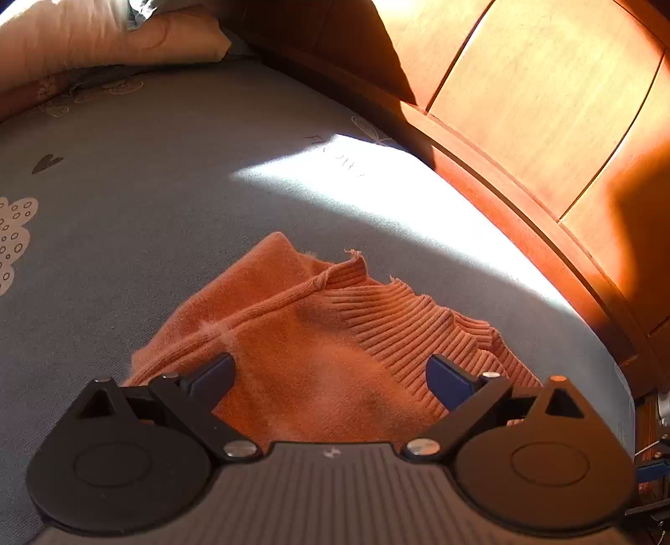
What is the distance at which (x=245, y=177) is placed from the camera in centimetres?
28.0

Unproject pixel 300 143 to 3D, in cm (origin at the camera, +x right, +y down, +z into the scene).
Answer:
(-3.8, -16.8, 35.1)

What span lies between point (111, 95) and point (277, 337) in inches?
18.19

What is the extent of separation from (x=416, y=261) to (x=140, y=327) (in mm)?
235

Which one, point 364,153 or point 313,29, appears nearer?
point 364,153

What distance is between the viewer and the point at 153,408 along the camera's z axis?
82 millimetres

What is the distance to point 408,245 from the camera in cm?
29.6

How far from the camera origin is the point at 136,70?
14.32 inches

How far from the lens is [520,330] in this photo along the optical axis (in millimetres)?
276

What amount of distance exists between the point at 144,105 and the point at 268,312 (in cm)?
36.8

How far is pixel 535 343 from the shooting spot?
0.272 metres

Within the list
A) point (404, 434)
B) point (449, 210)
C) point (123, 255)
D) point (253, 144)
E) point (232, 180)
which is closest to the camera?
point (404, 434)

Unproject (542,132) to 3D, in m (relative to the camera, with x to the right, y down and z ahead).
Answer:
(0.288, -0.207, 0.321)

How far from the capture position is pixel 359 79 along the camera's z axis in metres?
0.433

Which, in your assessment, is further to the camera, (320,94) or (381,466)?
(320,94)

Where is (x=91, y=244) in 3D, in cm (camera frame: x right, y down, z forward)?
(-18.1, -3.0, 18.3)

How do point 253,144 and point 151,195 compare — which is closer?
point 151,195

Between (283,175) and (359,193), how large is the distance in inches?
3.22

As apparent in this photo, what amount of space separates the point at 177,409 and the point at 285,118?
0.408 metres

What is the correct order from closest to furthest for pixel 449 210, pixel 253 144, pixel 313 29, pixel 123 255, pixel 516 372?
pixel 123 255
pixel 516 372
pixel 253 144
pixel 449 210
pixel 313 29

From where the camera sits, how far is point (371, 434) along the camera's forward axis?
0.497ft

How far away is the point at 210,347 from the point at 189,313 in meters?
0.027

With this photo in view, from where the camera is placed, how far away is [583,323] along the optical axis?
0.336m
